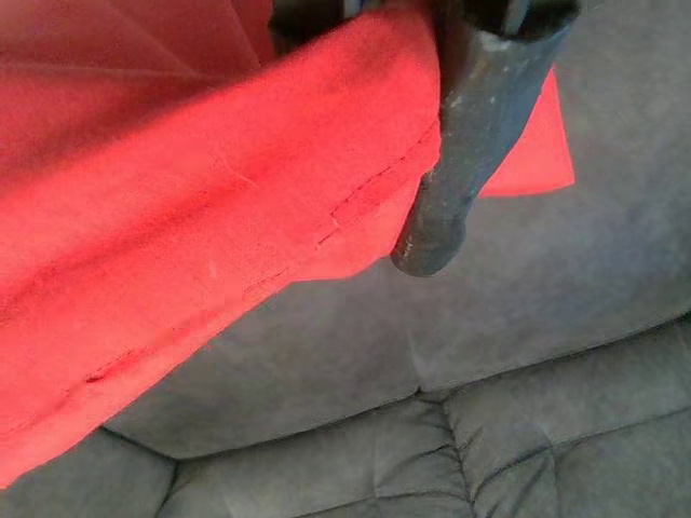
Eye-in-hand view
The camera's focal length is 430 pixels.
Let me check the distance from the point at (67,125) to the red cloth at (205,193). 22 millimeters
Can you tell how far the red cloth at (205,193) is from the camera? 56 millimeters
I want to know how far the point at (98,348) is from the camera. 59 millimeters
